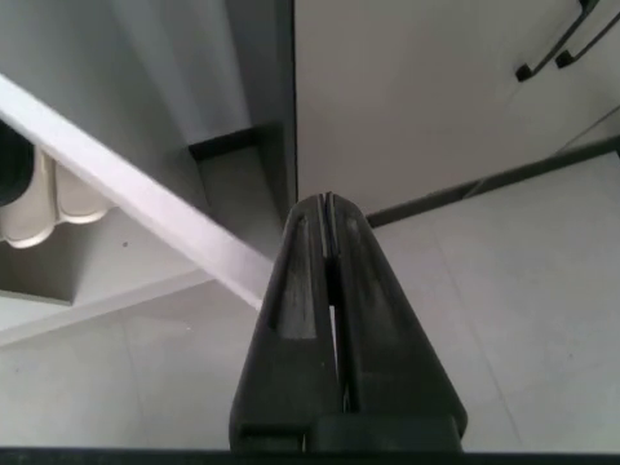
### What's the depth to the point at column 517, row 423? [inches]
39.3

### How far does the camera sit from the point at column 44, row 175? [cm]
62.4

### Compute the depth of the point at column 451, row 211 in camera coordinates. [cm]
108.2

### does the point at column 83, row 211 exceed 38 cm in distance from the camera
Yes

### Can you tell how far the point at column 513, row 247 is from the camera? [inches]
42.2

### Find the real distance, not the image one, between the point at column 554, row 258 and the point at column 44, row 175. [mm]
1117

